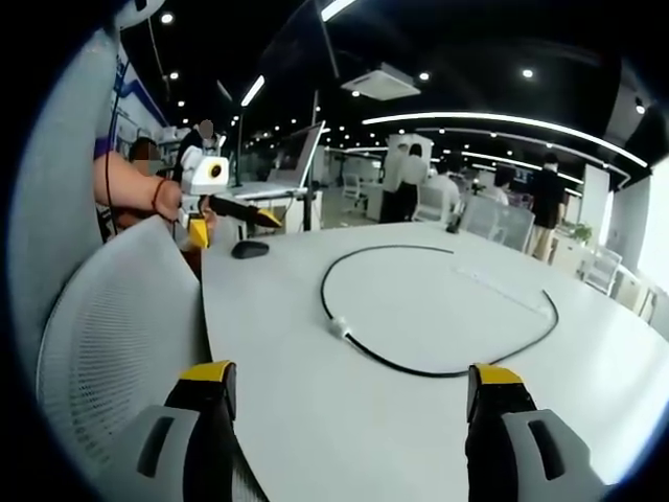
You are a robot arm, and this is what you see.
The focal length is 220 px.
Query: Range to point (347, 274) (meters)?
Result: 0.48
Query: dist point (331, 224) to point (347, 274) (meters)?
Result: 3.51
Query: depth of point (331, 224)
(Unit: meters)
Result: 3.92
